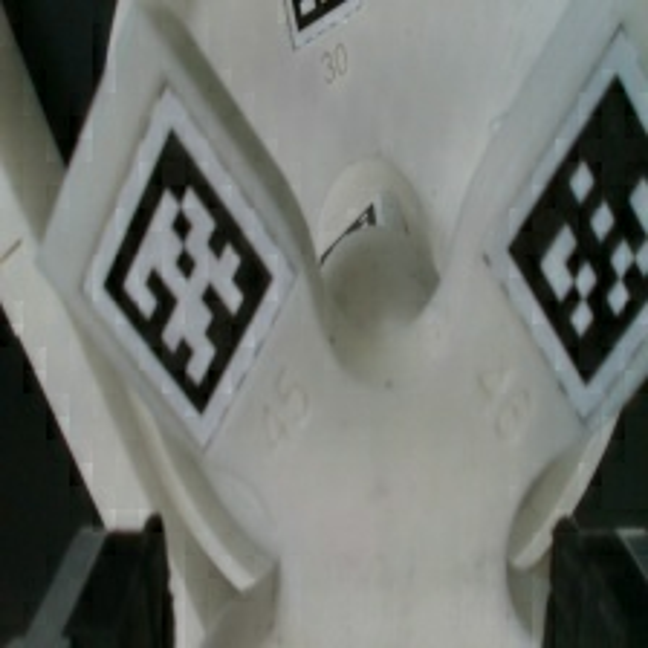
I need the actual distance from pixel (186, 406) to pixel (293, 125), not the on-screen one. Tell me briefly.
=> approx 10.7 cm
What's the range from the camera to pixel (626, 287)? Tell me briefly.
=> Roughly 6.9 cm from the viewpoint.
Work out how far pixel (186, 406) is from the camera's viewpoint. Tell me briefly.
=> 7.8 cm, roughly.
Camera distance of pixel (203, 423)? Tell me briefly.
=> Maybe 7.8 cm.
